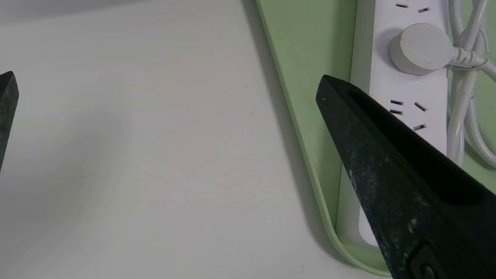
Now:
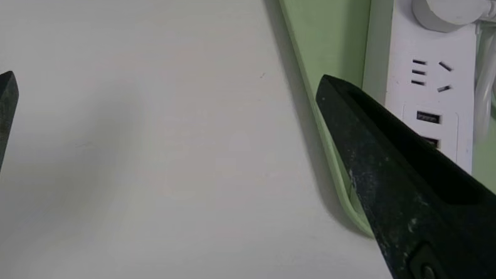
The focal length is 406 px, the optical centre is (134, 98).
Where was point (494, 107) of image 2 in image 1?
[467, 143]
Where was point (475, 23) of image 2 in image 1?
[446, 67]
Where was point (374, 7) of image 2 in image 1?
[355, 49]
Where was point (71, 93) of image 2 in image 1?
[75, 127]
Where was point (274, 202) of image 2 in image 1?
[265, 232]
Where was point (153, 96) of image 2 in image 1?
[152, 130]
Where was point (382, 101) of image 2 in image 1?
hidden
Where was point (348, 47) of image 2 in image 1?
hidden
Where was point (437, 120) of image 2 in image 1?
hidden
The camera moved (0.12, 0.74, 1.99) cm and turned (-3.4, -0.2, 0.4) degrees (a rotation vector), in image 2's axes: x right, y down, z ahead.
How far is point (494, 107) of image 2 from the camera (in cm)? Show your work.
Same point in image 1: (467, 143)
Lens distortion: too large to triangulate
Estimated depth ≈ 25.1 cm
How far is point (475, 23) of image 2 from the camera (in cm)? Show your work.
Same point in image 1: (446, 67)
Lens distortion: too large to triangulate
Estimated depth ≈ 23.4 cm
